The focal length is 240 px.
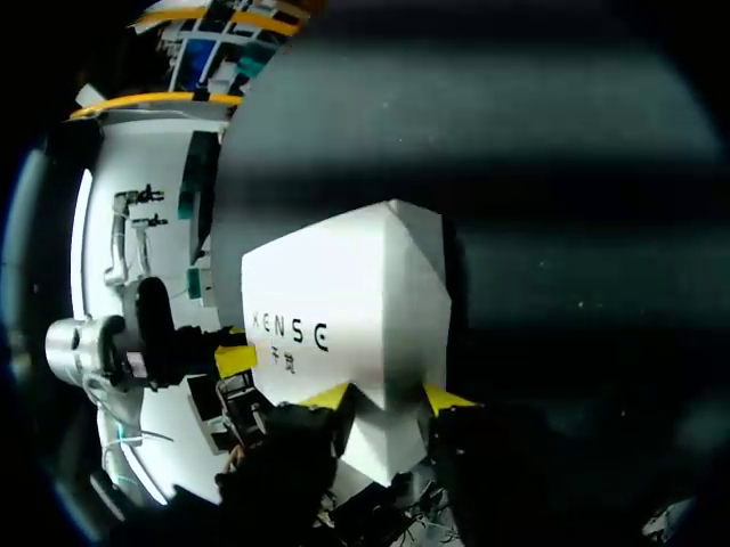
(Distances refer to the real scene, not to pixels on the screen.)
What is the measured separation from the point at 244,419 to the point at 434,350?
113.79 inches

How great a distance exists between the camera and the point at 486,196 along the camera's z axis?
103 millimetres

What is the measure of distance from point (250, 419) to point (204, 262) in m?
1.88

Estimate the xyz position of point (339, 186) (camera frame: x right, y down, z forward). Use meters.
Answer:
(-0.033, -0.084, 0.173)

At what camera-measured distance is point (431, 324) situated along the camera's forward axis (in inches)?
4.16

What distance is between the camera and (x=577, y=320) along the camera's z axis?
0.261ft

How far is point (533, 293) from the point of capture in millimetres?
94

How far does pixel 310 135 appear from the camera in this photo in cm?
19.5

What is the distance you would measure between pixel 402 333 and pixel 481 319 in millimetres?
45

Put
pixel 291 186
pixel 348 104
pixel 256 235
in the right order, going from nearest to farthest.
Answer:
pixel 348 104, pixel 291 186, pixel 256 235

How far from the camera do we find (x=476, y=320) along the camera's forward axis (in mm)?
115

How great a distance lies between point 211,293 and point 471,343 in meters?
2.93

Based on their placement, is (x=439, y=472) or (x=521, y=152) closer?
(x=439, y=472)

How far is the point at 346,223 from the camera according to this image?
102 millimetres

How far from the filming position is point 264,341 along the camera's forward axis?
0.18 metres

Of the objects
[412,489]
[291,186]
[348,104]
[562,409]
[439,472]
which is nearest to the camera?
[439,472]

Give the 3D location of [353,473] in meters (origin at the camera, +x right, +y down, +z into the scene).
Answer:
(-0.250, 1.583, 1.643)

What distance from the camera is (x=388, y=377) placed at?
9.4 centimetres

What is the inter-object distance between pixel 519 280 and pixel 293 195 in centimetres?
21.9

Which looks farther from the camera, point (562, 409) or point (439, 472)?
point (562, 409)

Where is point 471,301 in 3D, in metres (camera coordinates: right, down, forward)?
(0.046, 0.004, 0.115)

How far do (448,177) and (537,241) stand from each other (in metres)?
0.06

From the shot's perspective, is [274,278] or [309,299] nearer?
[309,299]
